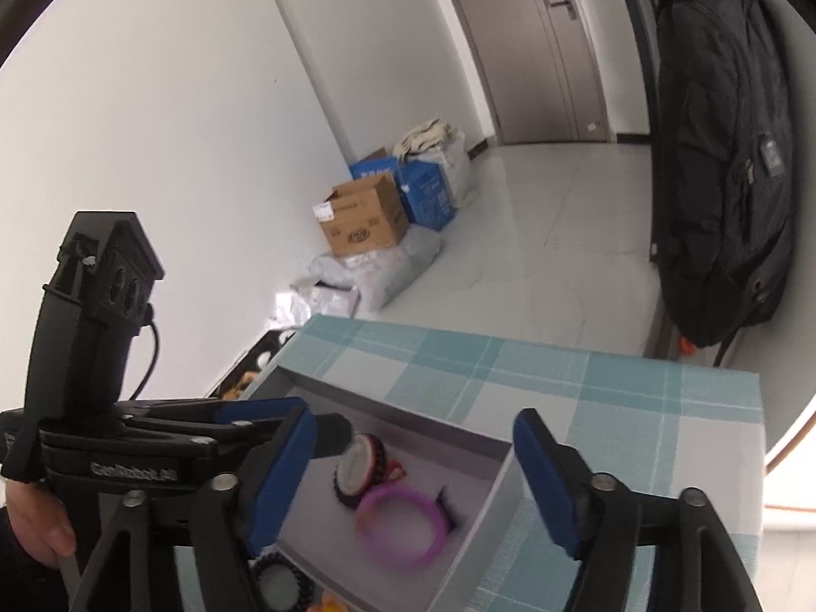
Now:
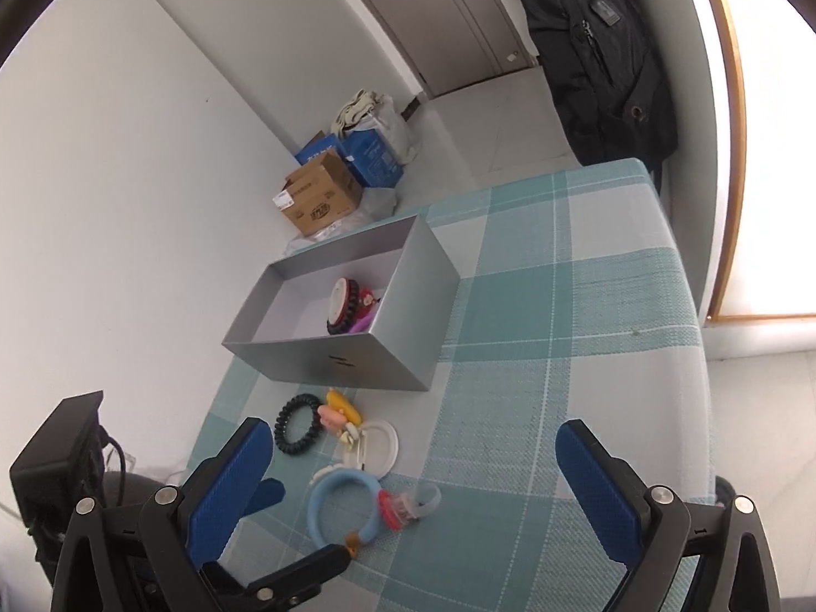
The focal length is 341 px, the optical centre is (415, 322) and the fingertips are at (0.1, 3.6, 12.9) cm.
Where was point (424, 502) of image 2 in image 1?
out of view
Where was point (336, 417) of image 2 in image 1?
out of view
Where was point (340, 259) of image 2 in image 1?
[371, 411]
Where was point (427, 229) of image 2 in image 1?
[515, 467]
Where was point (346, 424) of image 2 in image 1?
out of view
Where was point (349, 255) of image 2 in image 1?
[384, 414]
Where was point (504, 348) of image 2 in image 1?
out of view
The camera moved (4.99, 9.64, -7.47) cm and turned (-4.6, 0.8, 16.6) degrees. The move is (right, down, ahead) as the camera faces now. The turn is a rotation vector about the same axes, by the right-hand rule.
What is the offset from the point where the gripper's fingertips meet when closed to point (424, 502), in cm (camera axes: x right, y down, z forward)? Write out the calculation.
Same point in image 1: out of view, so can't triangulate
Estimated depth ≈ 16.0 cm
Right of the camera ≈ 0.4 cm
Down from the camera ≈ 9.4 cm
From the fingertips = (right, down, depth) - fingertips = (0.4, 9.4, 16.0) - (0.1, 3.6, 12.9) = (0.3, 5.8, 3.1) cm
Between the fingers? no
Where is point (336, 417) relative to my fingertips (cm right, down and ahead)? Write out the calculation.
Same point in image 1: out of view, so can't triangulate
Estimated depth ≈ 20.3 cm
Right of the camera ≈ -5.0 cm
Down from the camera ≈ 5.9 cm
From the fingertips = (right, down, depth) - fingertips = (-5.0, 5.9, 20.3) - (0.1, 3.6, 12.9) = (-5.1, 2.3, 7.4) cm
Between the fingers? no
